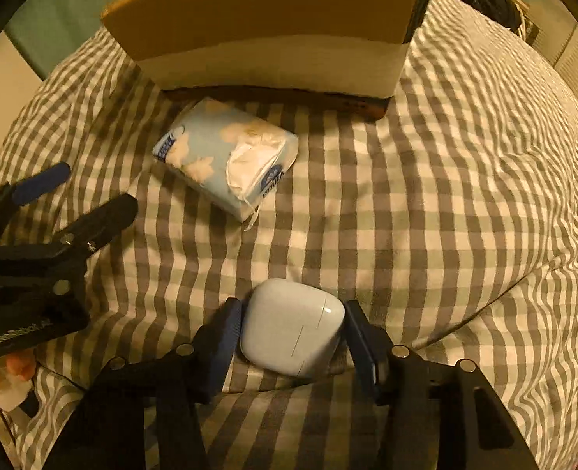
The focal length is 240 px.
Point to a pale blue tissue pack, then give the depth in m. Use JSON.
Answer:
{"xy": [227, 161], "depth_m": 0.113}

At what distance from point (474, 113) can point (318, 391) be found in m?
0.221

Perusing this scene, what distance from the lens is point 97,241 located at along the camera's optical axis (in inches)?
3.29

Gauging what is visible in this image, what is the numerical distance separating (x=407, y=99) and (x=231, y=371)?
0.703ft

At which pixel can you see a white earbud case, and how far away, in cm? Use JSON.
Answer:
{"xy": [293, 327], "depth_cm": 10.4}

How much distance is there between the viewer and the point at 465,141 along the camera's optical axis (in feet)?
0.411

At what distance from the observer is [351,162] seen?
134 mm

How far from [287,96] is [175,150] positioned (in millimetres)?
81

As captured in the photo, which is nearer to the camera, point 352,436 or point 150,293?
point 352,436

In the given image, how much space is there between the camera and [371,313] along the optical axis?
11.0 centimetres

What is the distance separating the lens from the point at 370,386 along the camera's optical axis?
6.5cm

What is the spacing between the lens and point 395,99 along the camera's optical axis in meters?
0.144

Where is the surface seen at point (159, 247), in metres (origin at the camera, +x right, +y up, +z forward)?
(-0.080, -0.007, 0.133)

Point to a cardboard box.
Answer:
[269,31]

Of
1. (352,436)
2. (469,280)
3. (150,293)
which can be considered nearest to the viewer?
(352,436)

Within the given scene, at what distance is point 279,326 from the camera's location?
0.344 feet

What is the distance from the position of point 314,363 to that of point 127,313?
12.3 centimetres

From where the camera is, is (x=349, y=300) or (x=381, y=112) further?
(x=381, y=112)

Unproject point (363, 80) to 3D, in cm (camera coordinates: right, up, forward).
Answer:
(4.2, 8.8, 11.1)

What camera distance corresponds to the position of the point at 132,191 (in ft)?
0.439
